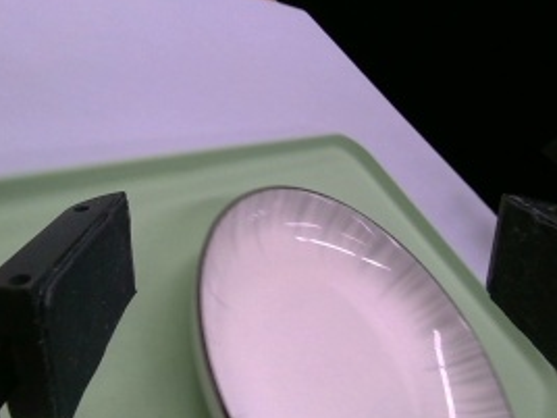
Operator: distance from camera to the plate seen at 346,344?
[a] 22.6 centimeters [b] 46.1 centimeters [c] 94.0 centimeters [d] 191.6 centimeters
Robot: a
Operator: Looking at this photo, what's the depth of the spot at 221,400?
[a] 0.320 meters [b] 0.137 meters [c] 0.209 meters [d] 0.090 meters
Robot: b
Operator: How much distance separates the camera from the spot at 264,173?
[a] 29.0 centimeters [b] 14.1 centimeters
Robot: a
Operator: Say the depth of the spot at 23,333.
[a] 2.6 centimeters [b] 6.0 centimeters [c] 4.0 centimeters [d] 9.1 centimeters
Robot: b
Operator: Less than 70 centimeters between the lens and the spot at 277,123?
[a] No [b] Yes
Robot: b
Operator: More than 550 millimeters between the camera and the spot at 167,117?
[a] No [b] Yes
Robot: a
